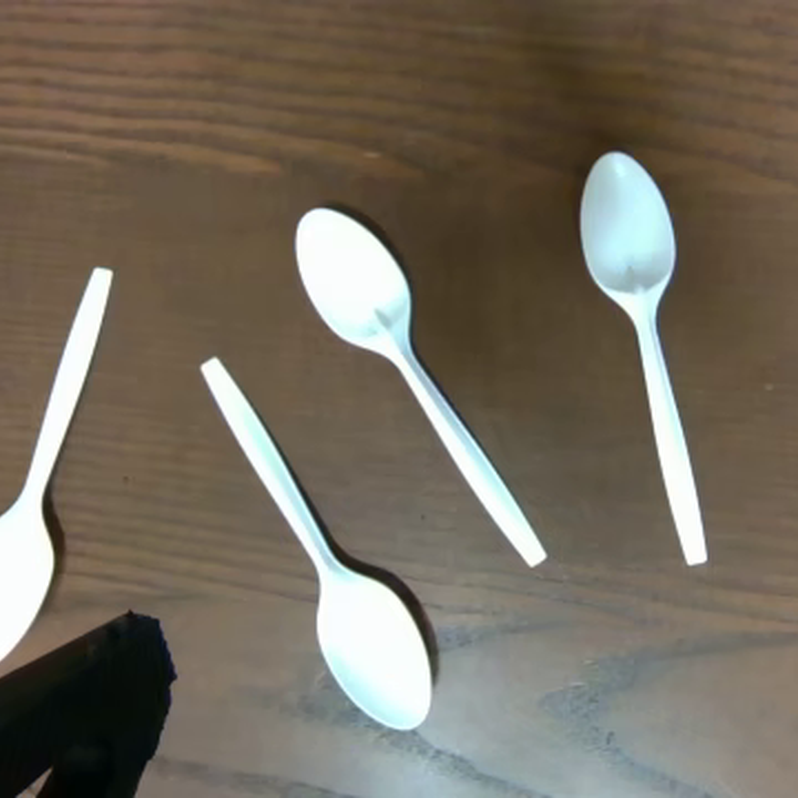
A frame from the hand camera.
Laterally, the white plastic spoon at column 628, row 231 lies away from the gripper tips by 5.3 centimeters right.
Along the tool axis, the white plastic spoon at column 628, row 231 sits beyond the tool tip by 22.4 centimeters.
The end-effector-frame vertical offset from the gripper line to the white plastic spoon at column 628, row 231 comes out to 0.5 centimeters up.
